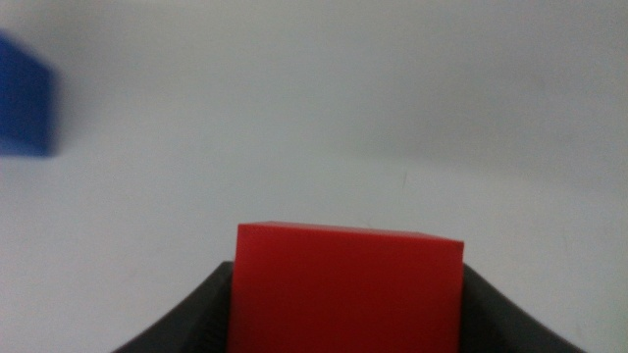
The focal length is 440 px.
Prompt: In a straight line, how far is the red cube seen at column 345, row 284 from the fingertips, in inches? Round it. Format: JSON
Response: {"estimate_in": 1}

